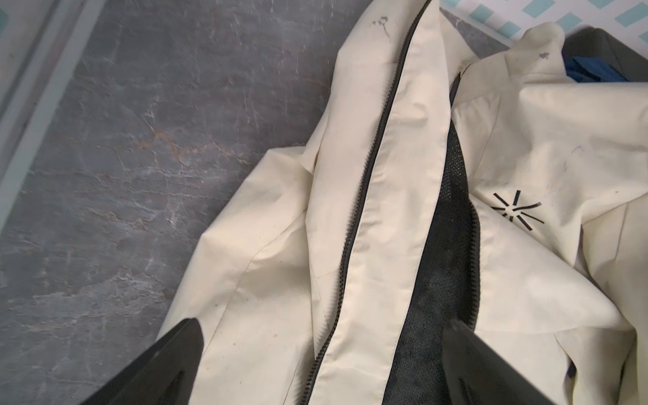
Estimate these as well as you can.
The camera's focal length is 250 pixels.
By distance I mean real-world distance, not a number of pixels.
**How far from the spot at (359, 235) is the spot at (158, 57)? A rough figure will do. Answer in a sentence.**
Going straight from the spot at (158, 57) to the spot at (359, 235) covers 11 in.

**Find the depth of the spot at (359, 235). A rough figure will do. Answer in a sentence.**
The z-distance from the camera to the spot at (359, 235) is 9 in.

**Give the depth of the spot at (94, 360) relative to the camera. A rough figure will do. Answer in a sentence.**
The distance from the camera to the spot at (94, 360) is 8 in.

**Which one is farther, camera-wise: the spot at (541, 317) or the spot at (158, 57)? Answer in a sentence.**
When the spot at (541, 317) and the spot at (158, 57) are compared by camera distance, the farther is the spot at (158, 57).

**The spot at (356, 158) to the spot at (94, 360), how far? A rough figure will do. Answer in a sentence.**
The spot at (356, 158) and the spot at (94, 360) sit about 11 in from each other.

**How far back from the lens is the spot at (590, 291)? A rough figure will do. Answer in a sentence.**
Measured from the camera, the spot at (590, 291) is 9 in away.

